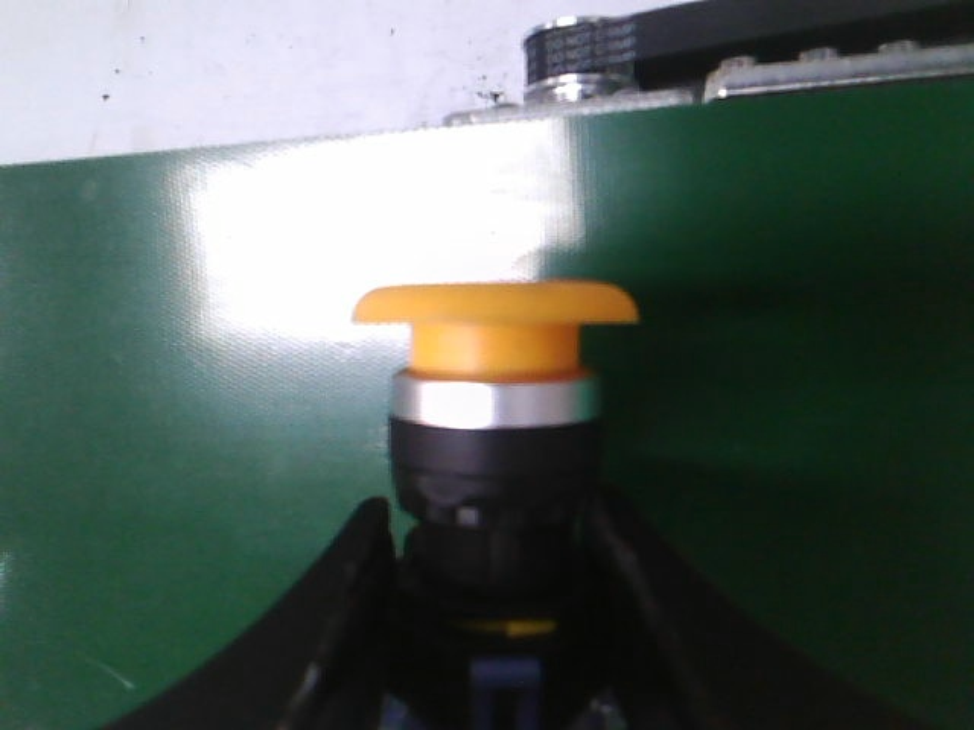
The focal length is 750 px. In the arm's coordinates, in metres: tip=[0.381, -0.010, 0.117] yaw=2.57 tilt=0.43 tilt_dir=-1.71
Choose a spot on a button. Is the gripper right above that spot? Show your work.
Button: at (495, 397)
Where the gripper would land: (501, 552)
Error right in the picture ≈ 0.005 m
Error up in the picture ≈ 0.024 m
Picture right, in the arm's axes = (cos(yaw), sin(yaw)) = (cos(2.57), sin(2.57)) = (-0.841, 0.541)
Picture up, in the arm's axes = (-sin(yaw), cos(yaw)) = (-0.541, -0.841)
Move = error right × picture right + error up × picture up = 0.005 × (-0.841, 0.541) + 0.024 × (-0.541, -0.841) = (-0.017, -0.017) m
New position = tip + move = (0.381, -0.010) + (-0.017, -0.017) = (0.364, -0.027) m
Distance to move = √((-0.017)² + (-0.017)²) = 0.024 m
Lined up (within 0.02 m)? 0.024 ≥ 0.02, so no
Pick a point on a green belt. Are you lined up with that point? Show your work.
Green belt: at (183, 409)
Where the gripper would land: (501, 552)
Error right in the picture ≈ -0.076 m
Error up in the picture ≈ 0.021 m
Picture right, in the arm's axes = (cos(yaw), sin(yaw)) = (cos(2.57), sin(2.57)) = (-0.841, 0.541)
Picture up, in the arm's axes = (-sin(yaw), cos(yaw)) = (-0.541, -0.841)
Move = error right × picture right + error up × picture up = -0.076 × (-0.841, 0.541) + 0.021 × (-0.541, -0.841) = (0.053, -0.059) m
New position = tip + move = (0.381, -0.010) + (0.053, -0.059) = (0.434, -0.069) m
Distance to move = √(0.053² + (-0.059)²) = 0.079 m
Lined up (within 0.02 m)? 0.079 ≥ 0.02, so no
